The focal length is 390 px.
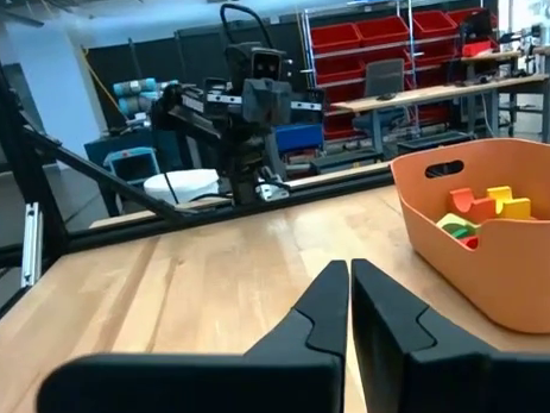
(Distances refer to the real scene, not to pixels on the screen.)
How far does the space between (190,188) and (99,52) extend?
3.177m

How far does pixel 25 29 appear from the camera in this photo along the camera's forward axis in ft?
15.855

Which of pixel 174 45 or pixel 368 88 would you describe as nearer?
pixel 368 88

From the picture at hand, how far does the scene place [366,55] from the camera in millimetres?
3910

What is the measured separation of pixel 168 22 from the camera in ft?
15.135

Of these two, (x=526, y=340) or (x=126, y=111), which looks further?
(x=126, y=111)

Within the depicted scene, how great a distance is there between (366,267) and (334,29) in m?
4.177

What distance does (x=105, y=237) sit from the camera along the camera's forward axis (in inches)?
30.01

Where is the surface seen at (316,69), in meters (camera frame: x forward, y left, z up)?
(3.970, -0.437, 1.416)

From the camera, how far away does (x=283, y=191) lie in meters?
0.813

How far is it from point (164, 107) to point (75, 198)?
3.481 metres

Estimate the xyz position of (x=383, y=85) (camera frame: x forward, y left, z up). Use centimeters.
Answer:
(365.3, -105.1, 117.5)

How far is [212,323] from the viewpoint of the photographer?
0.448 metres

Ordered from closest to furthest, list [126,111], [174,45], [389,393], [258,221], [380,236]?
[389,393], [380,236], [258,221], [126,111], [174,45]

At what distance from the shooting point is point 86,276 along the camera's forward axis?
64.3 centimetres

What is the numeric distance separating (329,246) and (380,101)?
3.007m

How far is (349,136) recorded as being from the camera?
4.061m

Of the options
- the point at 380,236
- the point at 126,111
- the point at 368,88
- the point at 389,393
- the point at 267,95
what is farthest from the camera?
the point at 368,88

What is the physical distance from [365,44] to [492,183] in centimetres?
371.5

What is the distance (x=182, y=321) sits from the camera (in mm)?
460

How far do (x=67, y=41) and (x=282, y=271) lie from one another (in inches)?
210.97

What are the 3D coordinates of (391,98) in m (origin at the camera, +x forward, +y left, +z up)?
(3.435, -1.066, 0.988)

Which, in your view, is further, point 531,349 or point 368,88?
point 368,88
